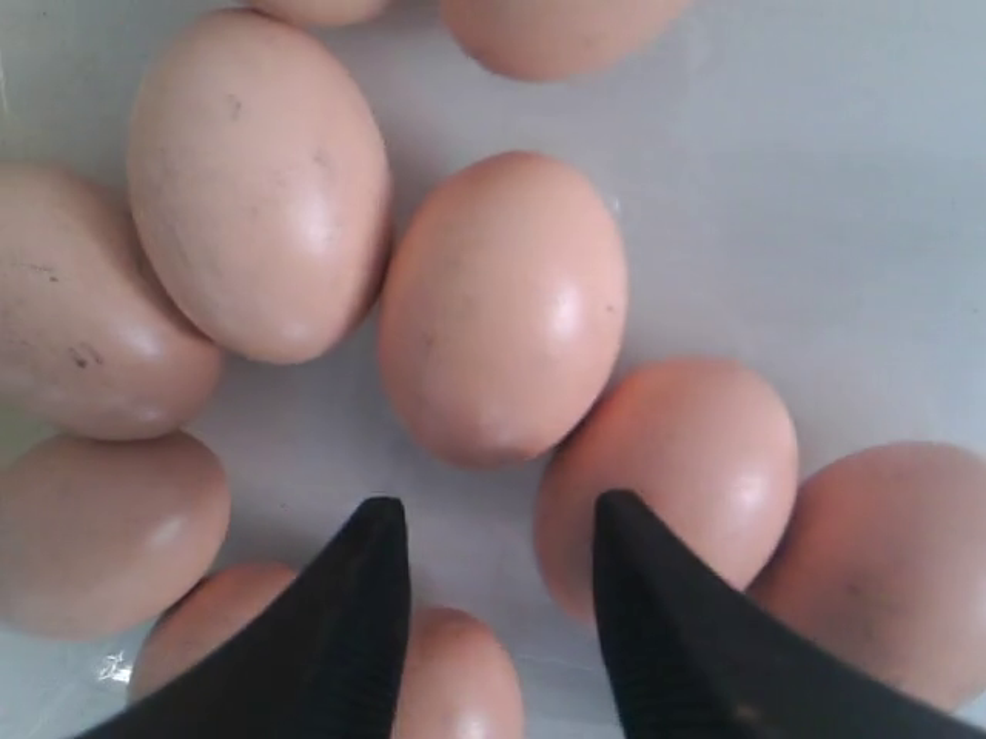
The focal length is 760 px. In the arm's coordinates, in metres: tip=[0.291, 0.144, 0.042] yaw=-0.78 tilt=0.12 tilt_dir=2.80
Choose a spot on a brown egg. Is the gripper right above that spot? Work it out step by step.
Brown egg: at (100, 357)
Spot straight below the gripper: (521, 391)
Error right in the image: about -0.070 m
Error up in the image: about 0.022 m
Image right, in the arm's axes = (cos(yaw), sin(yaw)) = (cos(-0.78), sin(-0.78)) = (0.711, -0.703)
Image up, in the arm's axes = (-sin(yaw), cos(yaw)) = (0.703, 0.711)
Move = error right * image right + error up * image up = -0.070 * (0.711, -0.703) + 0.022 * (0.703, 0.711) = (-0.034, 0.065) m
New position = tip + move = (0.291, 0.144) + (-0.034, 0.065) = (0.257, 0.209) m
Length of the move = sqrt((-0.034)^2 + 0.065^2) = 0.073 m
Lined up (within 0.02 m)? 0.073 >= 0.02, so no
